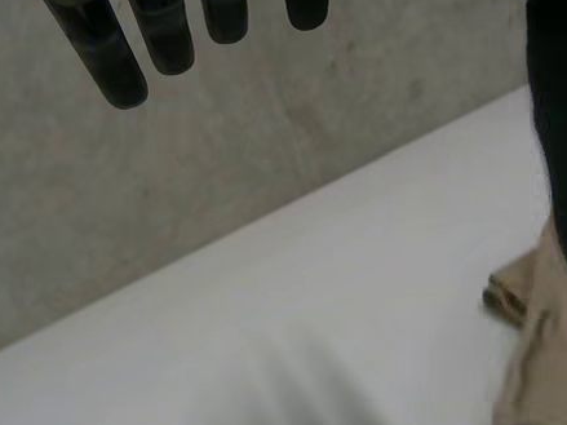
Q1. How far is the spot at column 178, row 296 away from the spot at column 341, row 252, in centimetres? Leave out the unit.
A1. 20.4

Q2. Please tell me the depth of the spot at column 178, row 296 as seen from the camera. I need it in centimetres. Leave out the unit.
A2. 60.9

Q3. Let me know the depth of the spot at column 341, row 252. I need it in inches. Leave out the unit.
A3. 21.6

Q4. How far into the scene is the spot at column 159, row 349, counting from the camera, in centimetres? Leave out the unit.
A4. 51.8

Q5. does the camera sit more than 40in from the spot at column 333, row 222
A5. no

